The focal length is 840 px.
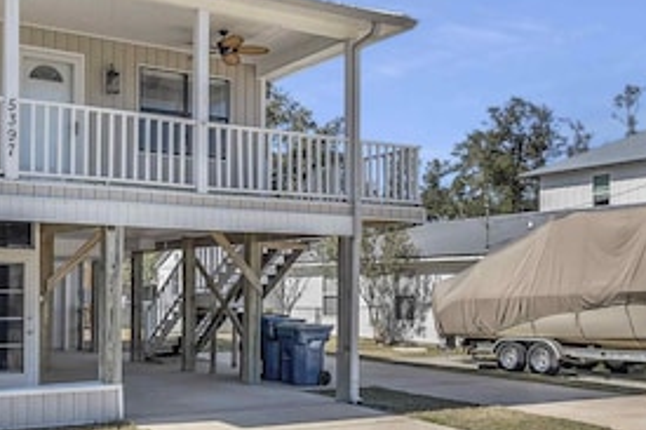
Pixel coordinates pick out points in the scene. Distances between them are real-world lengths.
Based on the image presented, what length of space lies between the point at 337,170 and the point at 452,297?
326 inches

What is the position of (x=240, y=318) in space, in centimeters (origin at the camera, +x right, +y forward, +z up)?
(-155, 1542, -194)

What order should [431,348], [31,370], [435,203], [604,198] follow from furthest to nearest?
[435,203]
[604,198]
[431,348]
[31,370]

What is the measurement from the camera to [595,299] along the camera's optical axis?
17130mm

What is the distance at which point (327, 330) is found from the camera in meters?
14.4

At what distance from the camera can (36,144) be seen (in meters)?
11.4

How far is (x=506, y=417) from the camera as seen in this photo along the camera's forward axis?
11442 millimetres

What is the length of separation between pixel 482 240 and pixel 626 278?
9290mm

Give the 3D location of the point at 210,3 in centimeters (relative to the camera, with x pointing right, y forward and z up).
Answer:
(-151, 1112, 274)

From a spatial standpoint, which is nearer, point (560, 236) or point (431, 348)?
point (560, 236)

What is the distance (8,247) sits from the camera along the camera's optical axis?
10.9m

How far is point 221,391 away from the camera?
13.0 metres

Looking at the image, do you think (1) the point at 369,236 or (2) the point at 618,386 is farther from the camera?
(1) the point at 369,236

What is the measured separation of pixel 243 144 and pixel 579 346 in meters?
8.92

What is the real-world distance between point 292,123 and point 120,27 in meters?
28.9

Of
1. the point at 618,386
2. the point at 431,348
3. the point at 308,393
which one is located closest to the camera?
the point at 308,393

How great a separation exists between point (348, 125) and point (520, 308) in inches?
297

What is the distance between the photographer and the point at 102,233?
1032cm

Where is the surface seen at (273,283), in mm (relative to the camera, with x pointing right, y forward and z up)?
(-920, 15158, -1251)

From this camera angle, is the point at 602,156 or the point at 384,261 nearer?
the point at 384,261

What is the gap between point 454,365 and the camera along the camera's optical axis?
764 inches

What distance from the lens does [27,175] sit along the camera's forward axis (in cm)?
959

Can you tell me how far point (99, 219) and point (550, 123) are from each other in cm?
4158
